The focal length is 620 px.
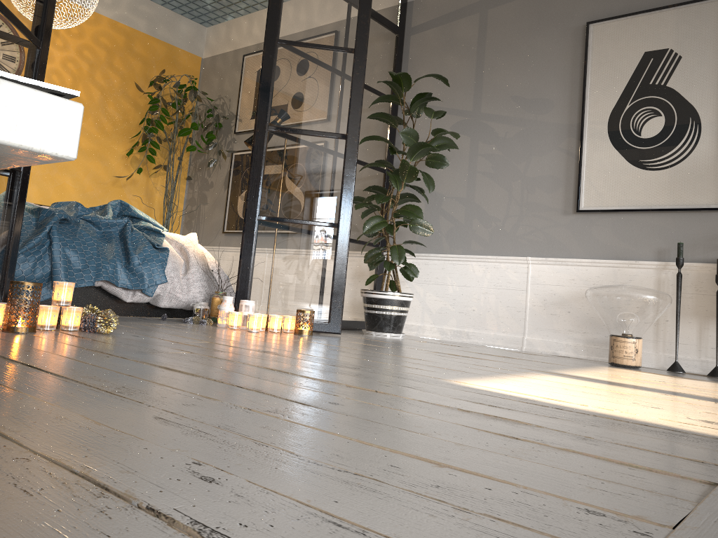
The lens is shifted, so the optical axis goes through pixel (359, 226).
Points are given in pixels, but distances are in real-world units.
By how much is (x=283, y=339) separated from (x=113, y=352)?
1211mm

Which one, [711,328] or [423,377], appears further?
[711,328]

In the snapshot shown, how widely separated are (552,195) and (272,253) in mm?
1818

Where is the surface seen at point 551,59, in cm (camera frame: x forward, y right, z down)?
(413, 128, -111)

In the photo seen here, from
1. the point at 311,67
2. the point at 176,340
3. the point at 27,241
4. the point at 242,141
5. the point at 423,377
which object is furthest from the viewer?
the point at 242,141

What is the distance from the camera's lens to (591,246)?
12.4ft

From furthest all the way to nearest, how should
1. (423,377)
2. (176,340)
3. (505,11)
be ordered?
(505,11) → (176,340) → (423,377)

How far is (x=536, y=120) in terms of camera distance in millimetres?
4131

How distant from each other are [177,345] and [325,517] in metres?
1.82

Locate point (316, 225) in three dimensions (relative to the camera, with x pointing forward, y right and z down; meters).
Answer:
(3.75, -0.26, 0.00)

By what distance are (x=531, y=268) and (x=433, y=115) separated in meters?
1.17

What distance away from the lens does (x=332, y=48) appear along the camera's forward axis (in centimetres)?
387

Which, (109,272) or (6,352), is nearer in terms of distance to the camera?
(6,352)

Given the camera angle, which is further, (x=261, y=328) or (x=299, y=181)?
(x=299, y=181)

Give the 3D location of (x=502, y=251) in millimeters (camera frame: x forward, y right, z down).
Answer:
(4153, 960, 169)

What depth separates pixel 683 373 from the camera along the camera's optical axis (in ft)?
10.7

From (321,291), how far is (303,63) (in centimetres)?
142

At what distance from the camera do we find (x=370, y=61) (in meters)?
4.64

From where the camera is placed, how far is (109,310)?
103 inches

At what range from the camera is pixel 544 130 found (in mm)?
4087

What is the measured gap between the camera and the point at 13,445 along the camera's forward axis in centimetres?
86

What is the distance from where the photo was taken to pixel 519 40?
4296 mm

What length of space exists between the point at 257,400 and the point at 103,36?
212 inches
